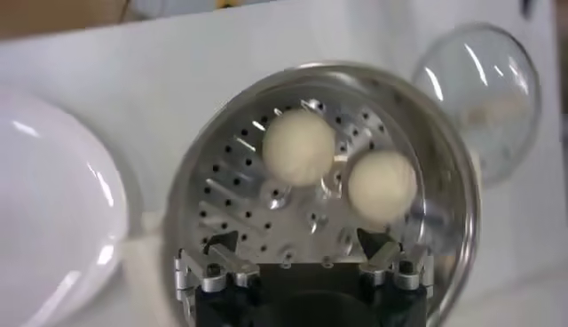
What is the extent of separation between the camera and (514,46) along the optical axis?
53.8cm

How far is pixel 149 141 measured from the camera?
410 millimetres

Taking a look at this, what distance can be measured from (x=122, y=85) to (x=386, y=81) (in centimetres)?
34.3

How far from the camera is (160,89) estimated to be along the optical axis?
15.98 inches

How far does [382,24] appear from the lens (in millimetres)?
474

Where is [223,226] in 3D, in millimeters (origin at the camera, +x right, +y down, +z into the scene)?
(-66, 59, 305)

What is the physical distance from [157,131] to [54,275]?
0.774 ft

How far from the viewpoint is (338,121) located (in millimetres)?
320

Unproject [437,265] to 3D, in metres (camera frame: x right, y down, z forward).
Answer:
(0.166, 0.106, 0.320)

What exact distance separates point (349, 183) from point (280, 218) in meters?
0.09

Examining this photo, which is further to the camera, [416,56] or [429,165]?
[416,56]

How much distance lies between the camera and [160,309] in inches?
9.65

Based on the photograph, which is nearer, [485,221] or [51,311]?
[51,311]

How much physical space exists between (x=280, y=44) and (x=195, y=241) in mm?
307

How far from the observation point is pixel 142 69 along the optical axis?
0.40m

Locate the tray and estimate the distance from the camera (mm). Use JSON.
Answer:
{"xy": [239, 204], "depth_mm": 305}

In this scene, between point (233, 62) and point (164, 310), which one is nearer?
point (164, 310)

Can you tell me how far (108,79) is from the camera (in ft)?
1.28
